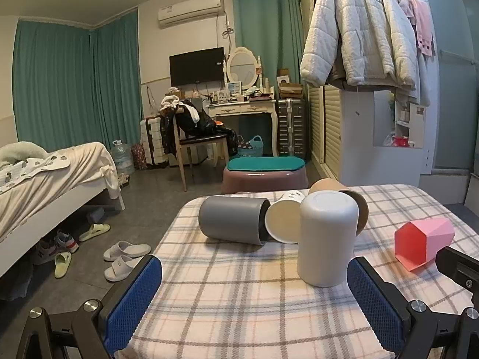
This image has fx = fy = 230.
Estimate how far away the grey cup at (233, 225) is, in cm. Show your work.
Physical span ≈ 6.9 cm
Edge pixels: (232, 242), (236, 196)
Apparent span = √((236 − 232)² + (242 − 196)²) = 46 px
Depth = focal length × physical span / apparent span = 230 × 6.9 / 46 = 34.5 cm
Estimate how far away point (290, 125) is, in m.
2.292
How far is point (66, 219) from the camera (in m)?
1.389
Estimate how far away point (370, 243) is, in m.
0.318
